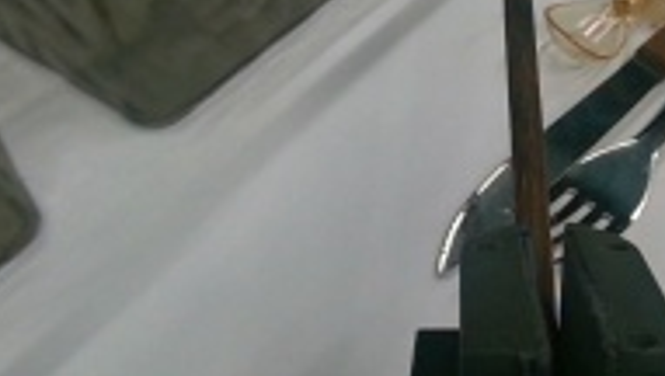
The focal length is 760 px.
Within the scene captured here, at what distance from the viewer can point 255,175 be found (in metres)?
0.218

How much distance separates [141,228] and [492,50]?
12.3 centimetres

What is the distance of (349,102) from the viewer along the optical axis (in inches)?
9.25

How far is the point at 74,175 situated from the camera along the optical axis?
22.0 centimetres

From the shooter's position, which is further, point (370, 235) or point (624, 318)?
point (370, 235)

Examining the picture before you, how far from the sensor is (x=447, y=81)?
0.240 meters

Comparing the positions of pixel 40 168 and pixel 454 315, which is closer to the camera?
pixel 454 315

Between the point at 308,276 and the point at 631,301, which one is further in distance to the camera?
the point at 308,276

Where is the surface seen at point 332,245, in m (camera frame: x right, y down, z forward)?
(0.001, 0.015, 0.203)

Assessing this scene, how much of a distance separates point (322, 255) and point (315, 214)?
0.014 metres

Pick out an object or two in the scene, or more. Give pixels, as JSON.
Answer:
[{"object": "chopstick", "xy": [520, 33]}]

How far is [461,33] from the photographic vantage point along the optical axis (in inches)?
10.02

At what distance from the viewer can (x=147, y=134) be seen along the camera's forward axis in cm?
22.9

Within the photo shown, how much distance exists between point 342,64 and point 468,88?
4.0 centimetres

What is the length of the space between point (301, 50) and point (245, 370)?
0.361 feet

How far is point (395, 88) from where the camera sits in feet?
0.783

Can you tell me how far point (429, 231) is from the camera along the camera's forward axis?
20.5 cm

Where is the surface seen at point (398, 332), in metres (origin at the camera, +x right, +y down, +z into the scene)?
(0.017, 0.036, 0.187)
